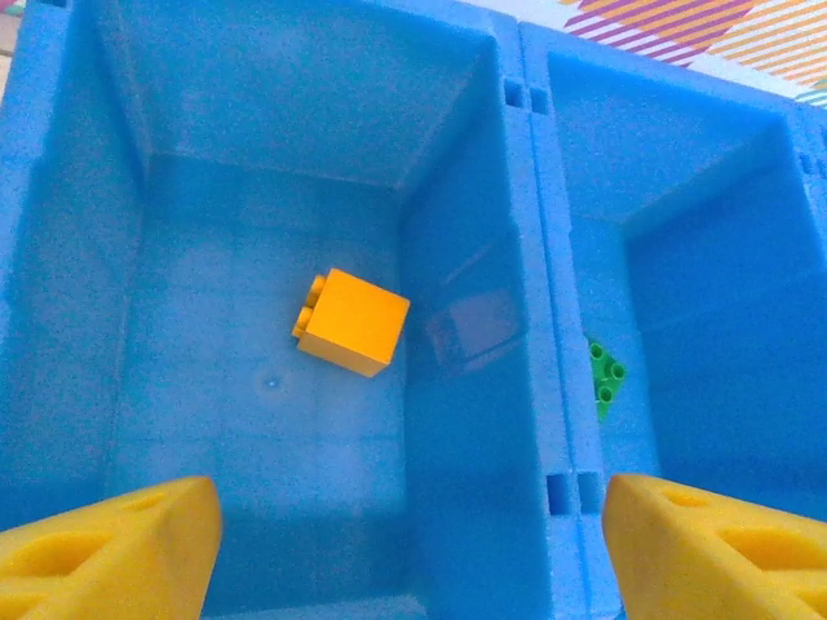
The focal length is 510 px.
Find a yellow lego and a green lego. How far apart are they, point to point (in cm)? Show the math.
Yellow lego: pixel (349, 326), depth ≈ 21.6 cm
Green lego: pixel (607, 371), depth ≈ 26.9 cm
Gap in the image plane ≈ 13.4 cm
Depth gap = 26.9 - 21.6 = 5.3 cm
Straight-line distance = √(gap in the image plane² + depth gap²) = √(13.4² + 5.3²) = 14.4 cm
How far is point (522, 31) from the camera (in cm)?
19.2
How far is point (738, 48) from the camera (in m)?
0.289
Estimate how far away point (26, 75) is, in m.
0.128
